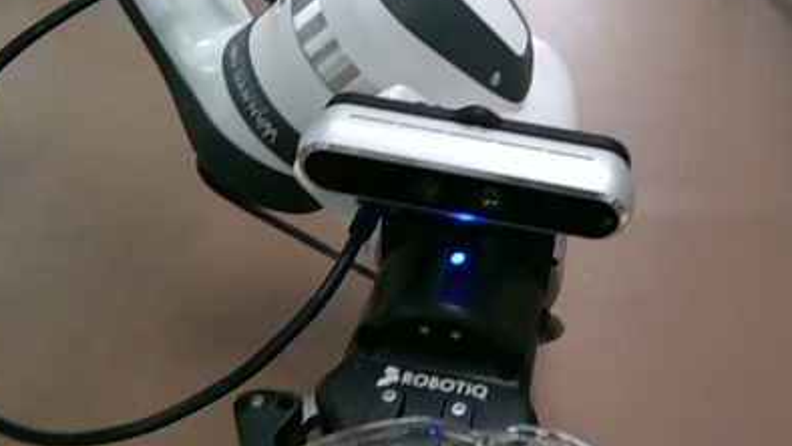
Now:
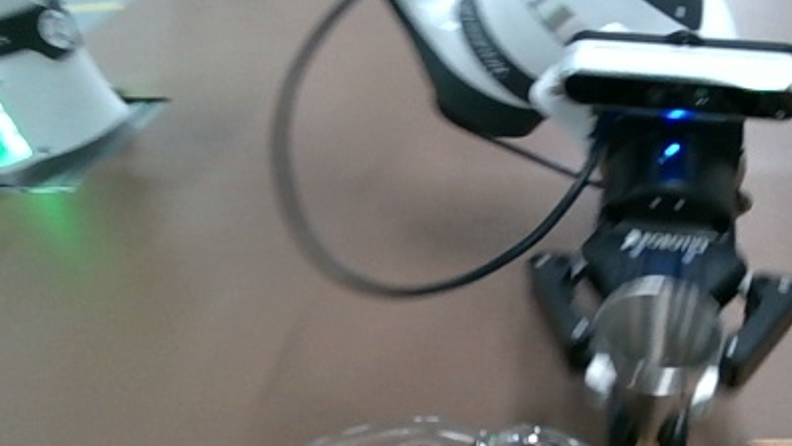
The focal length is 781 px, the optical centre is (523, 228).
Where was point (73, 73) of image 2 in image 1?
out of view
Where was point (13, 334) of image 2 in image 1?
out of view
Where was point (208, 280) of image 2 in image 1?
out of view
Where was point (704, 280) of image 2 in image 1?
moved
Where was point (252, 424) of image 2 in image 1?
out of view
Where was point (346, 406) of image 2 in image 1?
out of view
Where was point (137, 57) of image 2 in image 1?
out of view
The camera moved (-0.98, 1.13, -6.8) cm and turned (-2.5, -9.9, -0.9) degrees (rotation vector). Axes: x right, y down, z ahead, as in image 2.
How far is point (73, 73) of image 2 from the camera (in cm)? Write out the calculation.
Same point in image 1: out of view, so can't triangulate
Depth by eye ≈ 78.4 cm
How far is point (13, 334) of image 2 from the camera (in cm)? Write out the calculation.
Same point in image 1: out of view, so can't triangulate
Depth by eye ≈ 57.9 cm
